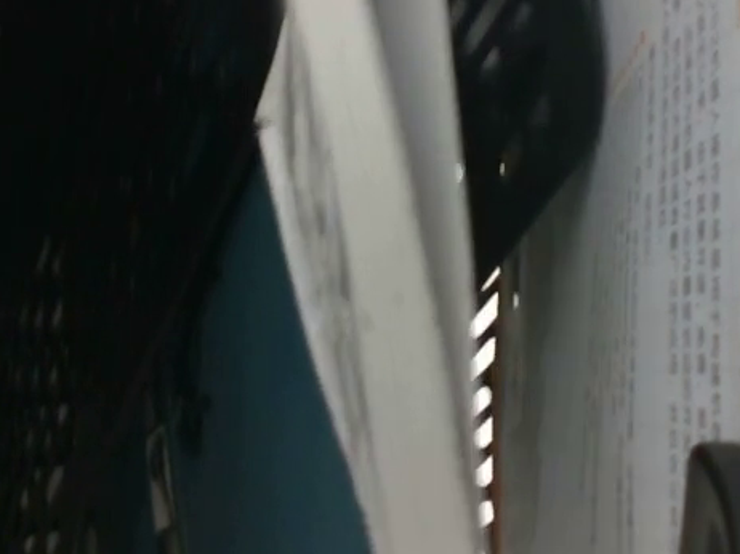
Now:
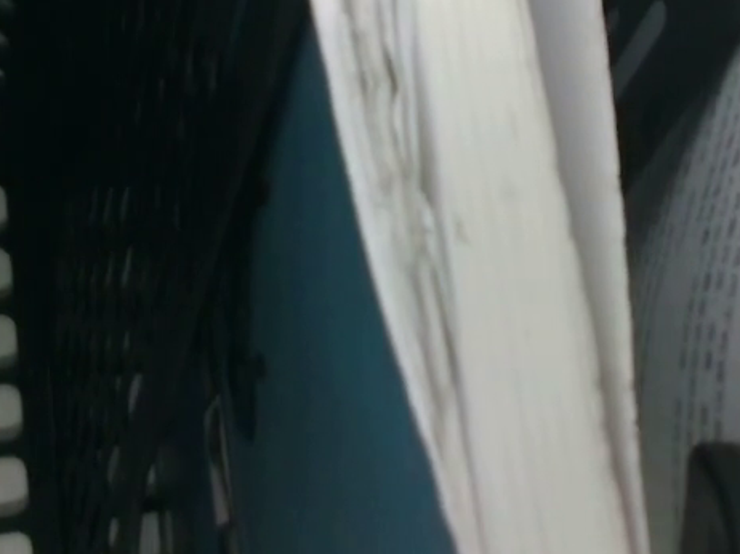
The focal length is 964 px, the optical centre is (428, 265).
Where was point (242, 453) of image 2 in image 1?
[180, 472]
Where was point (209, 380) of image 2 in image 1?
[149, 412]
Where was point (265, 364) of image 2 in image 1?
[205, 401]
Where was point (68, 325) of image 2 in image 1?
[5, 360]
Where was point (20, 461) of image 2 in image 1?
out of view
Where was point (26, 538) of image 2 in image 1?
out of view
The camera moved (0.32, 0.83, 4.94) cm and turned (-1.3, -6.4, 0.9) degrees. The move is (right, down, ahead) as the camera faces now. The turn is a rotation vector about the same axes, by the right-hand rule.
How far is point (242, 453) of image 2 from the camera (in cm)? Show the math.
Same point in image 1: (180, 472)
Lens distortion: small
Corrected for the turn = (180, 472) rotated by (1.3, 6.4, -0.9) degrees = (296, 448)
Shift in x = 296 − 242 = 54 px
Pixels from centre = 296 − 428 = -132 px
Depth = (focal length × move right − pixels from centre × move ahead) / shift = (964 × 0.32 − (-132) × 4.94) / 54 = (308.48 − (-652.08)) / 54 = 960.56 / 54 = 17.8 cm
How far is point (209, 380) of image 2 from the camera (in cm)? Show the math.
Same point in image 1: (149, 412)
Lens distortion: small
Corrected for the turn = (149, 412) rotated by (1.3, 6.4, -0.9) degrees = (265, 390)
Shift in x = 265 − 209 = 56 px
Pixels from centre = 265 − 428 = -163 px
Depth = (focal length × move right − pixels from centre × move ahead) / shift = (964 × 0.32 − (-163) × 4.94) / 56 = (308.48 − (-805.22)) / 56 = 1113.7 / 56 = 19.9 cm
